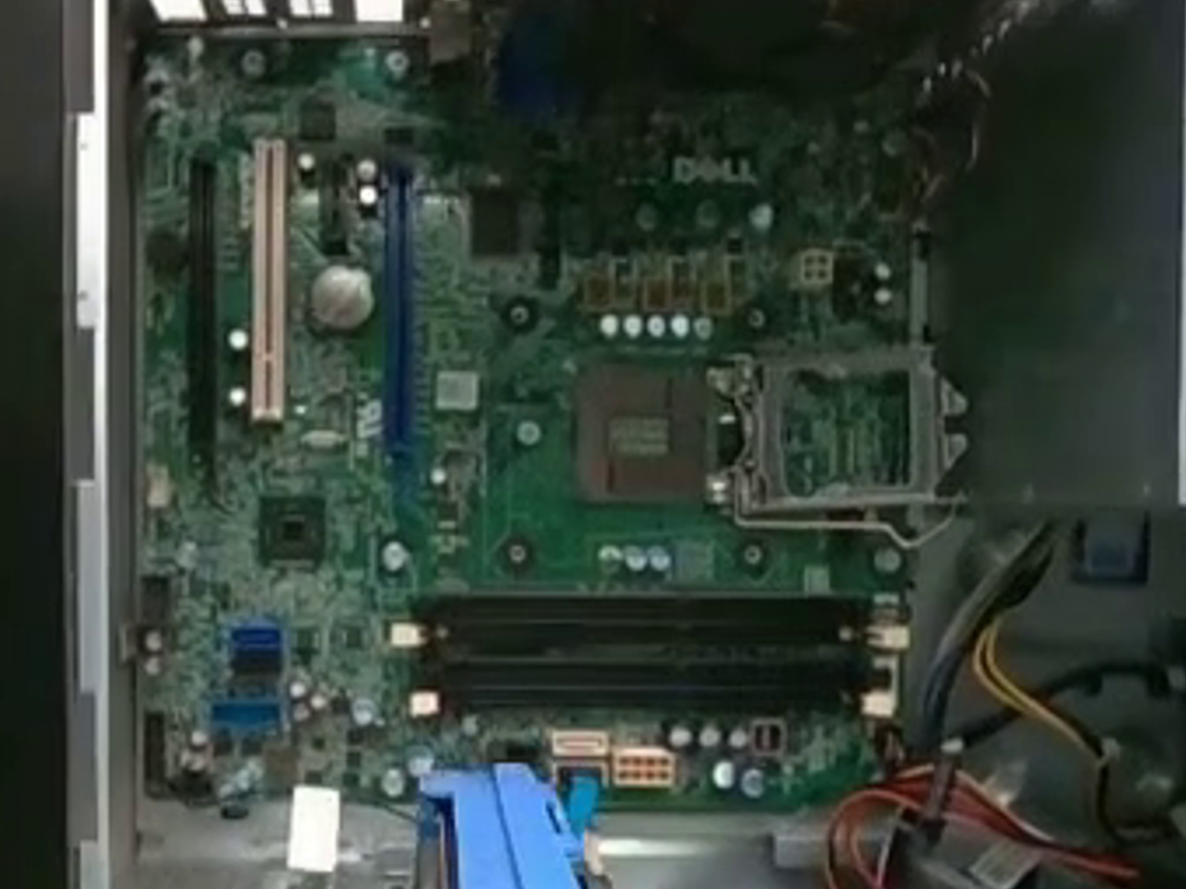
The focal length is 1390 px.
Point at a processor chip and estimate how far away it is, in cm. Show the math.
Position in the image: (645, 418)
Edges: (643, 369), (643, 502)
Size in pixels = 502 - 369 = 133 px
Actual size ~ 4.2 cm
Distance from the camera = focal length * actual size / size in pixels = 1390 * 4.2 / 133 = 43.9 cm
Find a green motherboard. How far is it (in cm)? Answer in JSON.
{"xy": [537, 460], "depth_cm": 43.7}
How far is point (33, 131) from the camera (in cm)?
28.0
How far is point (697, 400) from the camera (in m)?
0.435
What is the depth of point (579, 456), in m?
0.435
